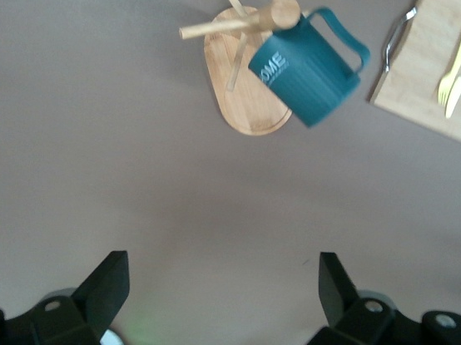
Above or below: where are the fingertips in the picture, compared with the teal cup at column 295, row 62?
In the picture, the fingertips are below the teal cup at column 295, row 62.

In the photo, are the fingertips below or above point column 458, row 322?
In the photo, the fingertips are above point column 458, row 322.

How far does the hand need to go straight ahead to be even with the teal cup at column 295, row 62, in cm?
Looks like 16 cm.

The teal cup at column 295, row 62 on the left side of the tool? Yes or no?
no

